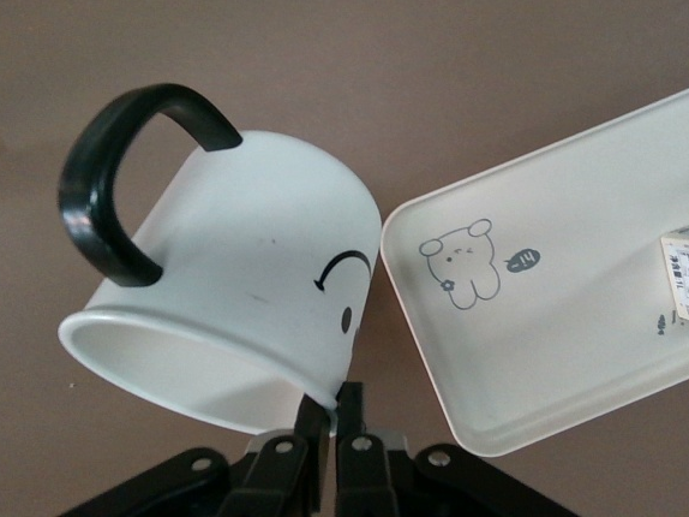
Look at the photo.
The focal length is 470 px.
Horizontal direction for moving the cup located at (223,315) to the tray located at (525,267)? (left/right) Right.
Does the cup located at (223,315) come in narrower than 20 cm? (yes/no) Yes.
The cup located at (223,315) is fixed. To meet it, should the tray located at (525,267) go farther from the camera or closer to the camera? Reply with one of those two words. Closer.
